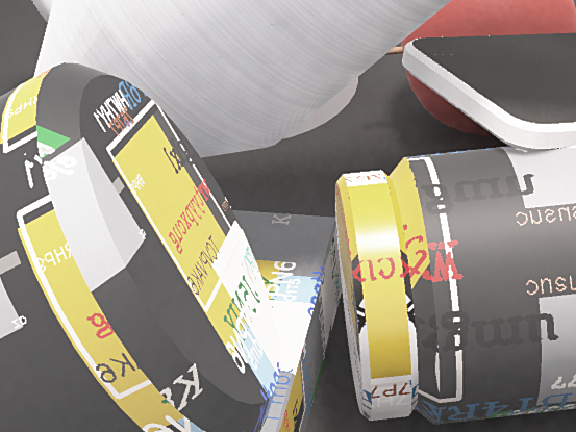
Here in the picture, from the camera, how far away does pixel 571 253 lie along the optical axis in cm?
37.5

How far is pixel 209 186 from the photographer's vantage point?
339 mm

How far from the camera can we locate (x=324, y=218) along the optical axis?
454 millimetres

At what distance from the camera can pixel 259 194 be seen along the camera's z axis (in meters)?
0.517

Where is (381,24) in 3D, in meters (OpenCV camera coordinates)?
(0.025, -0.052, 0.390)

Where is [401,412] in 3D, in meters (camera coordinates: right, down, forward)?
(0.031, 0.054, 0.398)

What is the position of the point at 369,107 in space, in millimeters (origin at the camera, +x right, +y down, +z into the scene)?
(31, -42, 555)

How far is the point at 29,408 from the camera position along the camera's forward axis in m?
0.276

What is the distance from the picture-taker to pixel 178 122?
403 millimetres

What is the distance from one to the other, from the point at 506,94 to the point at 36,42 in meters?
0.264

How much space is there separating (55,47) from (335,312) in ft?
0.403

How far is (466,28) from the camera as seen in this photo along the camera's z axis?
49.0 cm

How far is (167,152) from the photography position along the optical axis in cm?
32.2

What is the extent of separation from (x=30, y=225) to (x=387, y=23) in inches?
5.97

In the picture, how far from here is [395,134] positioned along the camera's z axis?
21.24 inches
